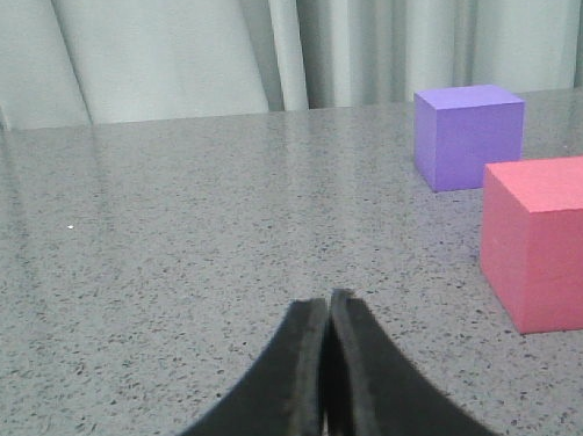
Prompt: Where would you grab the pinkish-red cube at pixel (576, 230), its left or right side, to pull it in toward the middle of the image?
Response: left

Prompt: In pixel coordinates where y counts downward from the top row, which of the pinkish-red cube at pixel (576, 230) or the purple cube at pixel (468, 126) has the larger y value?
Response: the pinkish-red cube

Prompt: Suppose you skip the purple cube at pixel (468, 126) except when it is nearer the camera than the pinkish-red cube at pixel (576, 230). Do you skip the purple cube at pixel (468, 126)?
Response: yes

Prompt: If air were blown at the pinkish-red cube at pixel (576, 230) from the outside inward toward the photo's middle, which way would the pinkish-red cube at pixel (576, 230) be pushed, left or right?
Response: left

